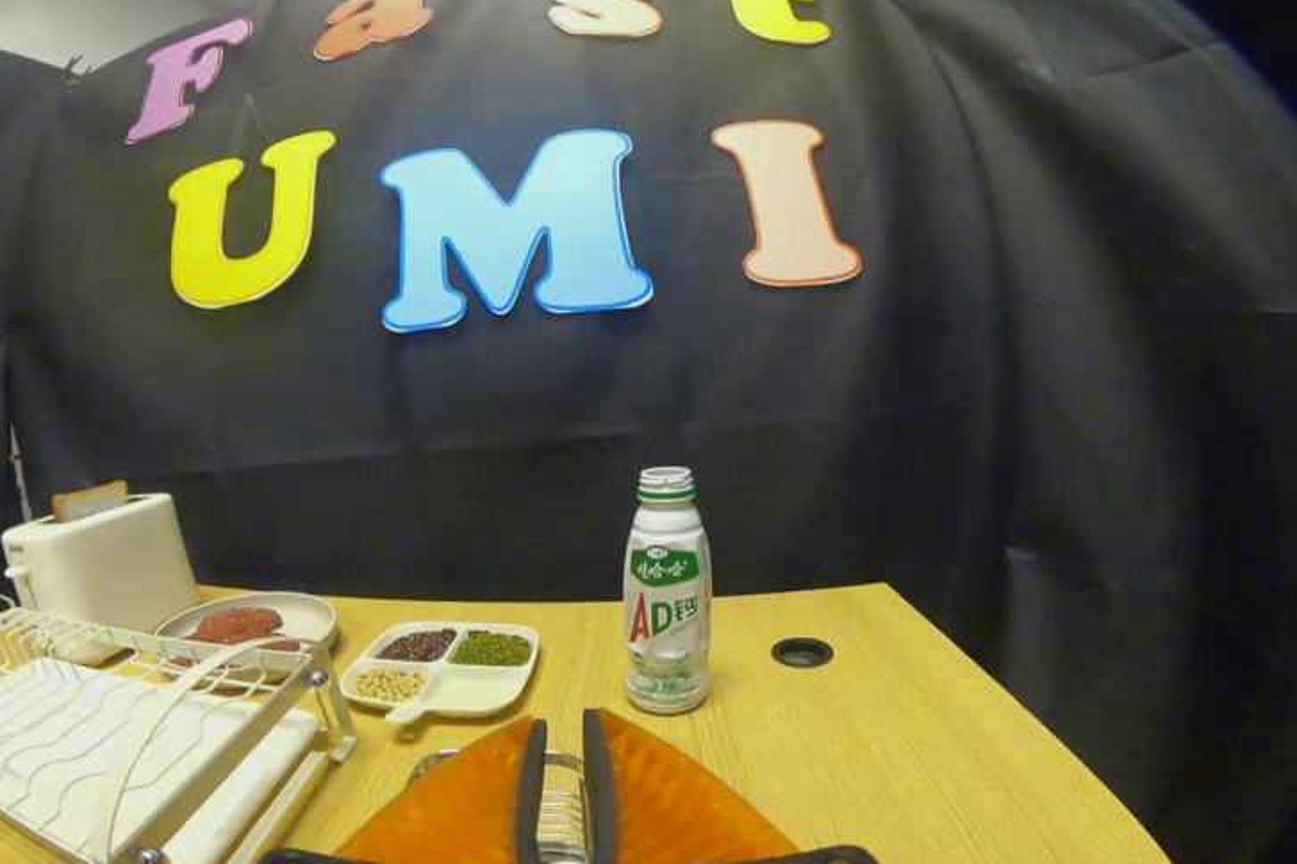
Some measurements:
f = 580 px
Question: Looking at the picture, what's the actual width of the white drink bottle?
Answer: 0.058 metres

Question: I'd like the distance from the camera to the white toaster.
Answer: 0.443 metres

